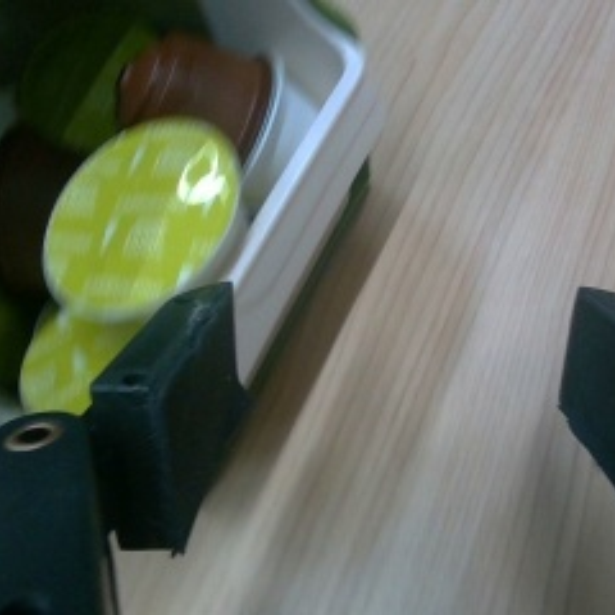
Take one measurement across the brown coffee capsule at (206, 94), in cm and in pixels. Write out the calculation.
Actual size ≈ 4.1 cm
Edges: (125, 71), (265, 112)
Apparent size = √((265 - 125)² + (112 - 71)²) = 146 px
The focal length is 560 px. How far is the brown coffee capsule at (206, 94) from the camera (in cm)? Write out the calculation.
Distance from the camera = focal length × actual size / apparent size = 560 × 4.1 / 146 = 15.7 cm
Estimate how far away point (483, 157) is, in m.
0.204
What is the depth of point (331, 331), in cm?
19.5
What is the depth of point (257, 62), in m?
0.167
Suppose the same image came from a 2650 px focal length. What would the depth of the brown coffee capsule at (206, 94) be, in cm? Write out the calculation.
Distance from the camera = focal length × actual size / apparent size = 2650 × 4.1 / 146 = 74.4 cm
